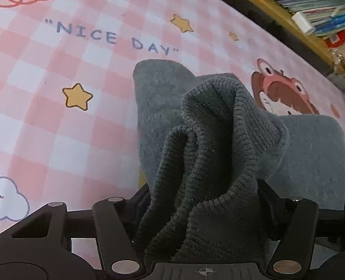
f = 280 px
the pink checked mat at (22,50) or pixel (76,47) farther away	Pixel (76,47).
pixel (173,239) distance from lens	11.6 centimetres.
distant one of pixel (138,57), pixel (257,123)	Pixel (138,57).
true distance pixel (76,47) to the pink checked mat at (22,50)	5.3 centimetres.
more distant of pixel (56,152) / pixel (276,262)	Pixel (56,152).
estimated depth of pixel (39,140)	17.8 centimetres.
est. distance pixel (257,123) to pixel (56,152)	13.5 centimetres.
pixel (276,262)–pixel (39,140) distance	17.0 centimetres.
